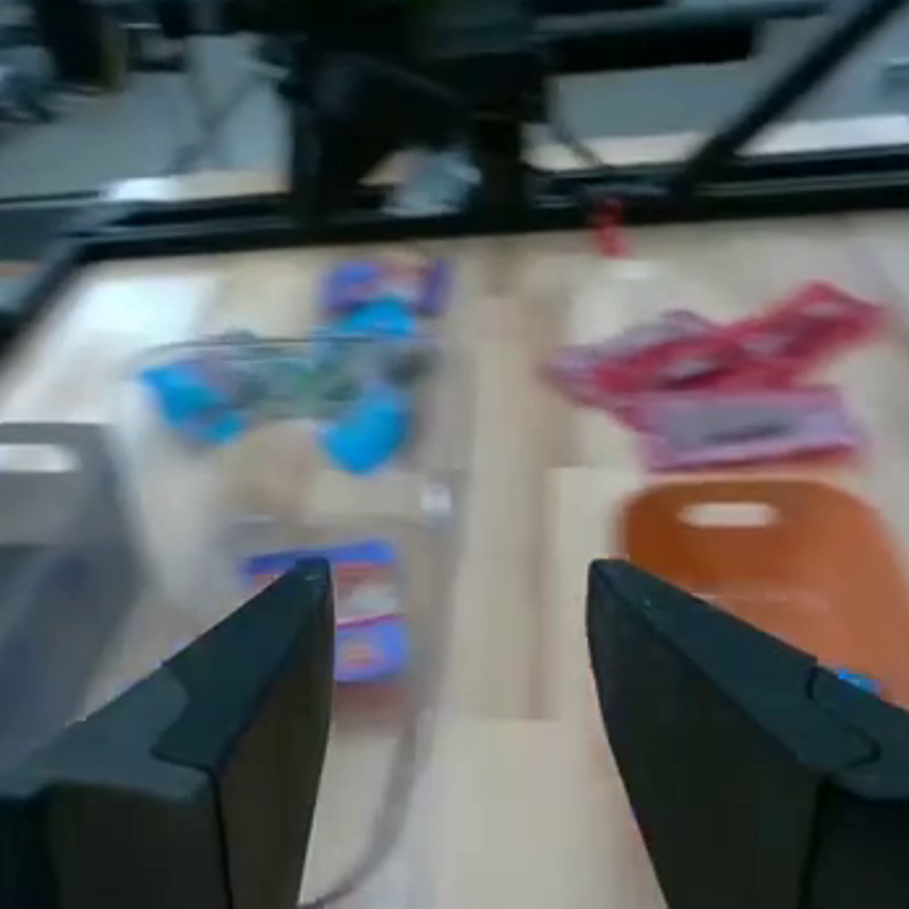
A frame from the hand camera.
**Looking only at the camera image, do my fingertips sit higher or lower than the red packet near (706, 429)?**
The fingertips are lower in the camera image.

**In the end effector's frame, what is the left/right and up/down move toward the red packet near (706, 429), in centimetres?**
In the tool frame, pointing the fingers straight at the red packet near (706, 429) calls for a shift of 16.1 centimetres to the right and 9.1 centimetres down.

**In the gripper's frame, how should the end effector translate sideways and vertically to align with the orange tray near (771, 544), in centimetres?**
Move 15.4 centimetres to the right and 10.7 centimetres down.

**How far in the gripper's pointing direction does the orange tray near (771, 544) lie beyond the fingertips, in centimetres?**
The orange tray near (771, 544) is 22.9 centimetres ahead.

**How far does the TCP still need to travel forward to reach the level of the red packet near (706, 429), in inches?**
13.2 inches or so.

